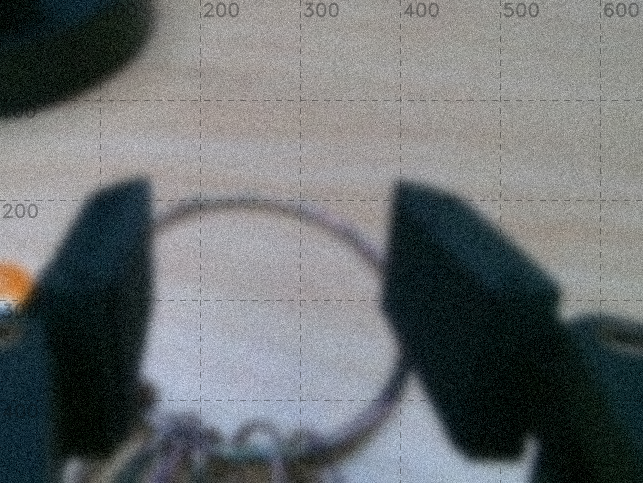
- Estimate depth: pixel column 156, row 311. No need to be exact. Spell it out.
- One hundred sixty-seven millimetres.
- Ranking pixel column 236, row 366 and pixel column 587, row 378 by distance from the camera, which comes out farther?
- Pixel column 236, row 366.
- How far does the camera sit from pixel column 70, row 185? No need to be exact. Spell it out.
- One hundred ninety-five millimetres.
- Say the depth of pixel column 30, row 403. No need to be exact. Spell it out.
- Fifty-six millimetres.
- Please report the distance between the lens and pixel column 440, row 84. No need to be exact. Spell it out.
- Two hundred fifty-five millimetres.
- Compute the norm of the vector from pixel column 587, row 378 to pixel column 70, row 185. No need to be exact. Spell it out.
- One hundred sixty-nine millimetres.
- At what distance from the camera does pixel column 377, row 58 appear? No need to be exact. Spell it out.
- Two hundred sixty-three millimetres.
